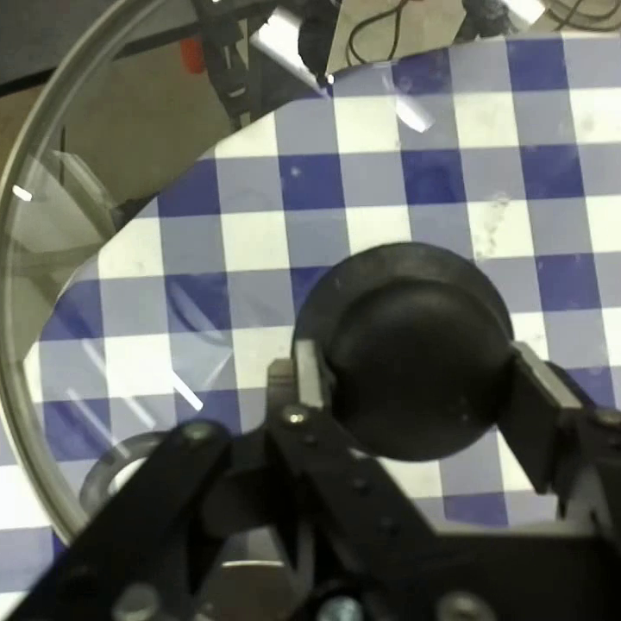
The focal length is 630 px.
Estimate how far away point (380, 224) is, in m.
0.447
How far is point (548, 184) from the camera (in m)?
0.453
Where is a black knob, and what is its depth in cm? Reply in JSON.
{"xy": [420, 372], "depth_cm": 15.4}
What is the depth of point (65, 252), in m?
0.208
